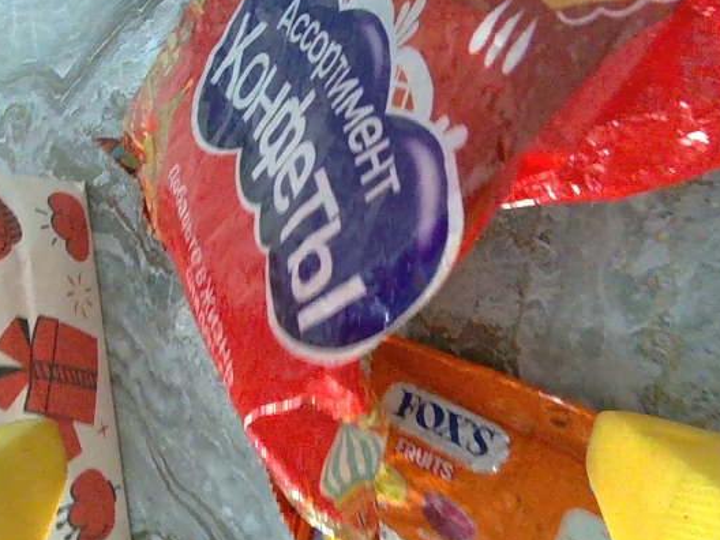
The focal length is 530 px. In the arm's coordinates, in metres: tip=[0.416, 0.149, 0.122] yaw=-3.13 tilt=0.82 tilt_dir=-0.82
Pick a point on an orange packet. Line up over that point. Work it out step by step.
Orange packet: pixel (482, 486)
Where the gripper would land: (489, 383)
Gap right in the image ≈ -0.002 m
Gap up in the image ≈ -0.029 m
Image right, in the arm's axes = (cos(yaw), sin(yaw)) = (cos(-3.13), sin(-3.13)) = (-1.000, -0.012)
Image up, in the arm's axes = (-sin(yaw), cos(yaw)) = (0.012, -1.000)
Move = gap right × image right + gap up × image up = -0.002 × (-1.000, -0.012) + (-0.029) × (0.012, -1.000) = (0.002, 0.029) m
Goal = tip + move = (0.416, 0.149) + (0.002, 0.029) = (0.418, 0.178) m
Distance to move = √(0.002² + 0.029²) = 0.029 m
Already lined up (within 0.02 m)? 0.029 ≥ 0.02, so no
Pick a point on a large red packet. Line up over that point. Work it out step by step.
Large red packet: pixel (340, 107)
Where the gripper would land: (489, 383)
Gap right in the image ≈ -0.003 m
Gap up in the image ≈ 0.065 m
Image right, in the arm's axes = (cos(yaw), sin(yaw)) = (cos(-3.13), sin(-3.13)) = (-1.000, -0.012)
Image up, in the arm's axes = (-sin(yaw), cos(yaw)) = (0.012, -1.000)
Move = gap right × image right + gap up × image up = -0.003 × (-1.000, -0.012) + 0.065 × (0.012, -1.000) = (0.004, -0.065) m
Goal = tip + move = (0.416, 0.149) + (0.004, -0.065) = (0.420, 0.084) m
Distance to move = √(0.004² + (-0.065)²) = 0.065 m
Already lined up (within 0.02 m)? 0.065 ≥ 0.02, so no
